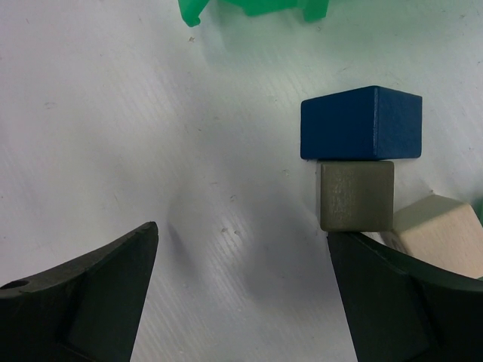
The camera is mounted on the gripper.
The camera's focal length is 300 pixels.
### Direction check: does moving the tan cube at (438, 230) to the small olive block at (356, 188) mean going left or right in the image? Return JSON.
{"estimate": "left"}

### Starting at the tan cube at (438, 230) in the picture, would you move down or up to reach the dark blue block at (373, 122)? Return JSON.
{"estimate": "up"}

### Determine whether the dark blue block at (373, 122) must be displaced right or left in the image frame to align with the gripper. Return JSON.
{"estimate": "left"}

### In the camera image, is the small olive block at (356, 188) up or down from the dark blue block at (373, 122)? Return JSON.
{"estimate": "down"}

